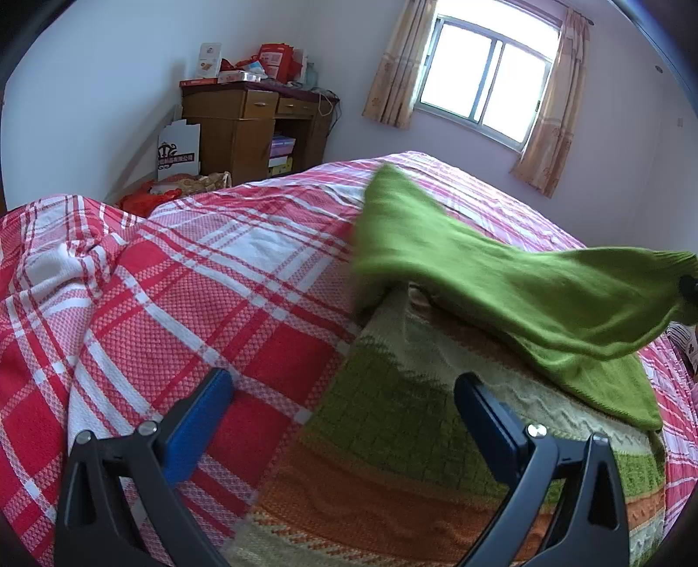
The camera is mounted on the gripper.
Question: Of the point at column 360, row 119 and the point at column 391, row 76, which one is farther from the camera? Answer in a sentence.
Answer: Comparing the point at column 391, row 76 with the point at column 360, row 119, the object at greater depth is the point at column 360, row 119.

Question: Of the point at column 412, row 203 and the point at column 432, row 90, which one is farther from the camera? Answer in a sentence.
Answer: Comparing the point at column 432, row 90 with the point at column 412, row 203, the object at greater depth is the point at column 432, row 90.

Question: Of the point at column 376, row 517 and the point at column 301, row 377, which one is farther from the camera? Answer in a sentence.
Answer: Comparing the point at column 301, row 377 with the point at column 376, row 517, the object at greater depth is the point at column 301, row 377.

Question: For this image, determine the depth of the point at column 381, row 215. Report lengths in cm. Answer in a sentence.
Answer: Measured from the camera, the point at column 381, row 215 is 14.7 centimetres away.

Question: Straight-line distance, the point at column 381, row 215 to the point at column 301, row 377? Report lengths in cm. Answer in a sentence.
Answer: The distance from the point at column 381, row 215 to the point at column 301, row 377 is 9.8 centimetres.

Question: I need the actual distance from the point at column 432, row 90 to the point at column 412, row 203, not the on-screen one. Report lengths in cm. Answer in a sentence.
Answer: In the real scene, the point at column 432, row 90 and the point at column 412, row 203 are separated by 218.5 centimetres, point to point.

